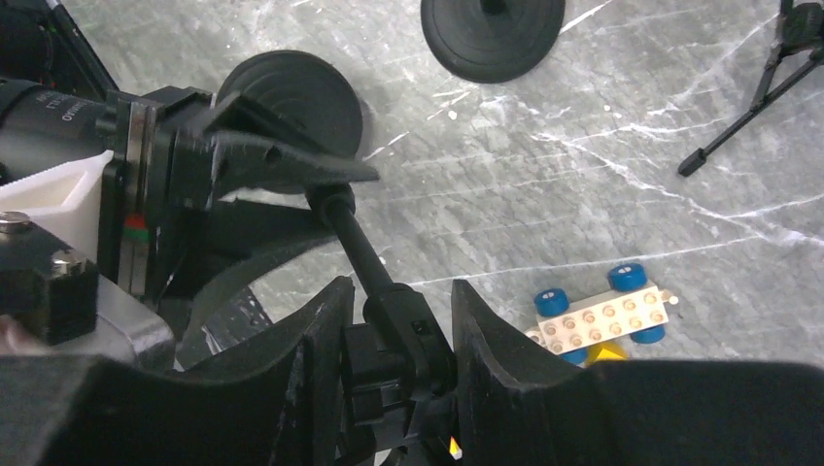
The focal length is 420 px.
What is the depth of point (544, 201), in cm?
35.4
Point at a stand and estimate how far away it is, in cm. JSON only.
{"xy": [490, 36], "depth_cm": 31.9}
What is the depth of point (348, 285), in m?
0.132
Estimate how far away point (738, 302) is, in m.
0.344
